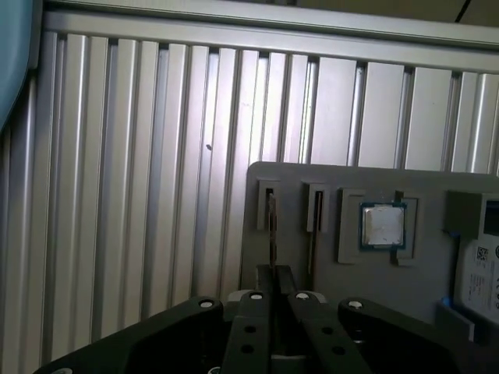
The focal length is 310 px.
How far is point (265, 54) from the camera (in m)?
0.246
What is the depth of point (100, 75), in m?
0.242
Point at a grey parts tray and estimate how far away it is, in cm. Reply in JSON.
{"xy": [408, 280], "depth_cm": 24.7}
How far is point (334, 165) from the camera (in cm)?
24.1
